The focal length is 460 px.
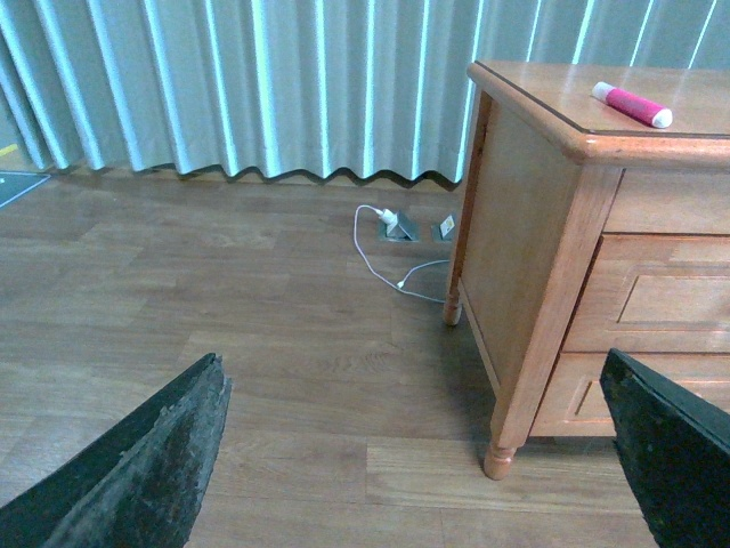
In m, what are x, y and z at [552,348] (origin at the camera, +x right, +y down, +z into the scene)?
(0.209, 0.076, 0.505)

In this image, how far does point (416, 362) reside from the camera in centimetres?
88.0

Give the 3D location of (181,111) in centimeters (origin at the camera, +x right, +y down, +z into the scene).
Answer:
(-59.1, -54.7, 146.3)

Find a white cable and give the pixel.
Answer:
(367, 264)

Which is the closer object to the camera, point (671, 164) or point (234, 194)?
point (671, 164)

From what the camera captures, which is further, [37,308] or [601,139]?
[37,308]

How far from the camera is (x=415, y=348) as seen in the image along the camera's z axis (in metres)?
0.915

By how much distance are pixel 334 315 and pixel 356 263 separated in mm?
224

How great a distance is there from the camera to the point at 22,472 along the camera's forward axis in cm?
66.5

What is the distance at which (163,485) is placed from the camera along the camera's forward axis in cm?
7.7

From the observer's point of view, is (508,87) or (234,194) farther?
(234,194)

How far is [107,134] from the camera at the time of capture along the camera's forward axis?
1.512m

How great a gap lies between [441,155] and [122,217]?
3.397 feet

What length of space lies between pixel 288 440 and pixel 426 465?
0.219 m

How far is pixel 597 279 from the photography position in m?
0.454

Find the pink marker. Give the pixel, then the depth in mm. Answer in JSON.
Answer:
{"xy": [630, 103], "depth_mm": 413}

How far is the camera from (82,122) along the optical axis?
4.741ft

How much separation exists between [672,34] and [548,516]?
1347 millimetres

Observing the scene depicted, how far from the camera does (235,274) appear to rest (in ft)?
3.646
